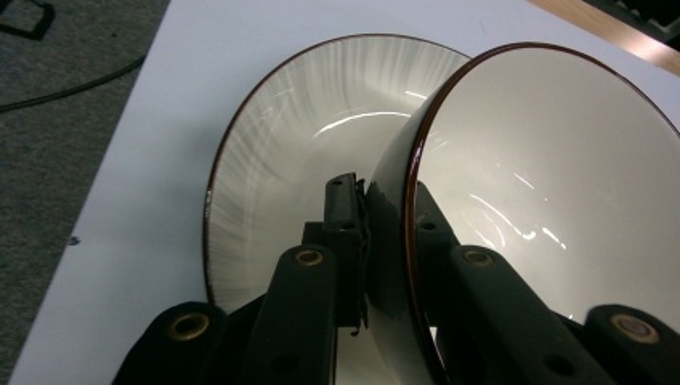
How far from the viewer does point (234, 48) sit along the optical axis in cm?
15.8

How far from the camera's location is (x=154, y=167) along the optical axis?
125mm

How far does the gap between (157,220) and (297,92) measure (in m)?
0.068

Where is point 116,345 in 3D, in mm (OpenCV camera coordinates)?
(-66, 45, 102)

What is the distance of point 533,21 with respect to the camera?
27.3 centimetres

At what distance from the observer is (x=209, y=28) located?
0.157m

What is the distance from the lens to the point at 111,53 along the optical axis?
786mm

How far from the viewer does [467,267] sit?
6.6cm

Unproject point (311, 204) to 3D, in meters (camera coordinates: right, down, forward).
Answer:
(-0.011, 0.005, 0.136)

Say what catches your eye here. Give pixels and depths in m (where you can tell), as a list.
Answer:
- bowl [546, 177]
- plate [297, 129]: 0.137 m

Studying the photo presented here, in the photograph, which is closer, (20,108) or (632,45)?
(632,45)

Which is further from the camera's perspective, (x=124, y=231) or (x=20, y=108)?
(x=20, y=108)

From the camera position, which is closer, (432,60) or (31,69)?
(432,60)

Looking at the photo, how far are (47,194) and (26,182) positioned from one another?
42mm

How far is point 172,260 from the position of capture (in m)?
0.116

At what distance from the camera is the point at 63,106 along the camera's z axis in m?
0.708

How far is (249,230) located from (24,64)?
0.900 meters

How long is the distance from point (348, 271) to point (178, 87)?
11.1cm
